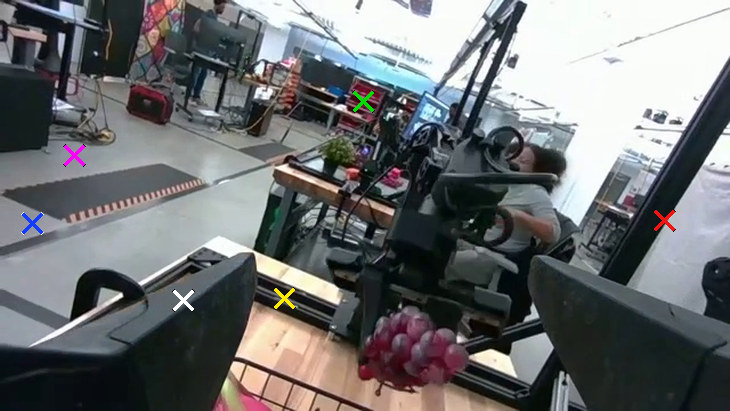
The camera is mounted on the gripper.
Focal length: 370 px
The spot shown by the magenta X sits 2.99 meters from the camera.
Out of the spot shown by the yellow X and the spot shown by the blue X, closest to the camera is the spot shown by the yellow X.
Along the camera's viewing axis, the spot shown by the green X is 5.08 meters out.
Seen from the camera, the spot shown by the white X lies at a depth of 0.07 meters.
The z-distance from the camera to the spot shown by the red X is 0.58 meters.
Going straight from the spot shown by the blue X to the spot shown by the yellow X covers 2.12 meters.
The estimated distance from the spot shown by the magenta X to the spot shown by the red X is 3.77 meters.
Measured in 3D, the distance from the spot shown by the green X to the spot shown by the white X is 5.22 meters.
